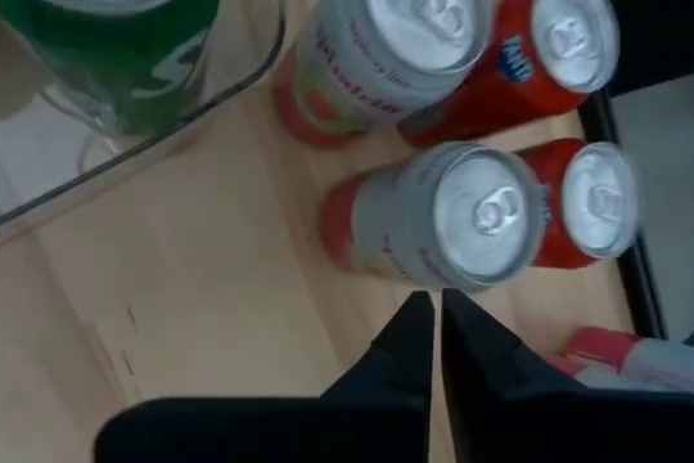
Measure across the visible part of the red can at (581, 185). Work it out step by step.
Actual size ≈ 5.9 cm
Endpoints: (575, 139), (591, 262)
Size in pixels = √((591 - 575)² + (262 - 139)²) = 124 px
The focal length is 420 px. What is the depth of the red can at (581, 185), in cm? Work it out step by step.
Distance = focal length × actual size / size in pixels = 420 × 5.9 / 124 = 20.0 cm
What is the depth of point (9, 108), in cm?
19.6
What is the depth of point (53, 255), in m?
0.202
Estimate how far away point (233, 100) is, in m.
0.240
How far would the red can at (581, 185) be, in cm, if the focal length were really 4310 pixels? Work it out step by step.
Distance = focal length × actual size / size in pixels = 4310 × 5.9 / 124 = 205.1 cm
